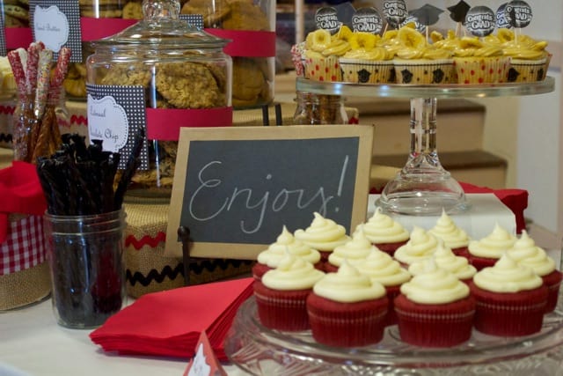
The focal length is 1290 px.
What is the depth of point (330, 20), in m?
1.532
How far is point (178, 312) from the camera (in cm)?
129.7
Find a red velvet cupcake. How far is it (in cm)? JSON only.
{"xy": [435, 309], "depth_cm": 110.0}
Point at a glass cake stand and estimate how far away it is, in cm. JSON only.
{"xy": [423, 152], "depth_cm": 150.5}
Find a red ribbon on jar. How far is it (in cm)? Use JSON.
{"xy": [184, 118], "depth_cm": 148.4}
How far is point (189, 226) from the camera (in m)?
1.416
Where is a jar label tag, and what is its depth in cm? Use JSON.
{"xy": [117, 119], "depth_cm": 148.9}
